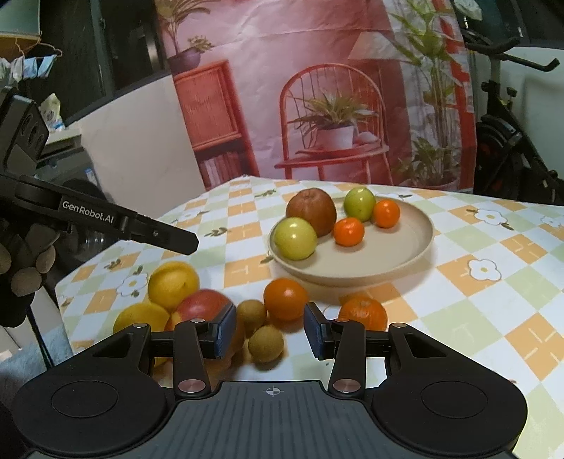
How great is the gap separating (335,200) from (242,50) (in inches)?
28.74

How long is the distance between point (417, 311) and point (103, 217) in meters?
0.242

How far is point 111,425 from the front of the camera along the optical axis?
37 millimetres

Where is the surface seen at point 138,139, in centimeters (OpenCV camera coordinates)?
(-66.2, -53.6, 112.1)

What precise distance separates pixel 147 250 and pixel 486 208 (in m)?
0.577

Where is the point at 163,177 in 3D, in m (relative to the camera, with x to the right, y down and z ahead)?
(-0.542, -0.350, 1.223)

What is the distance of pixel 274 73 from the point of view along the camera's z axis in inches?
30.52

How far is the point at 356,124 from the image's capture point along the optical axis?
0.876 meters

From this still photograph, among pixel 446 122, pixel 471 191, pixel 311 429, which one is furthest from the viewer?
pixel 471 191

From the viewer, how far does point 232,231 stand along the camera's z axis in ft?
1.382

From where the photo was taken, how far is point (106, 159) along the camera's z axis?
114.1cm

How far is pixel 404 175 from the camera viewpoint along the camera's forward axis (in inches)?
38.38

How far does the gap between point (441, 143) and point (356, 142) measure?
0.422 metres

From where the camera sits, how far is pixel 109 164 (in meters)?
1.156

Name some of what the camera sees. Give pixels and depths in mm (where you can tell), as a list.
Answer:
- red apple (312, 209): 308 mm
- plate (419, 247)
- tablecloth (494, 317)

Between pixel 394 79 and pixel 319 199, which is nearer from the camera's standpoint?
pixel 319 199

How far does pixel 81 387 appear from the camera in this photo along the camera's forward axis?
45mm

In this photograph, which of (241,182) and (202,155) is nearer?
(241,182)
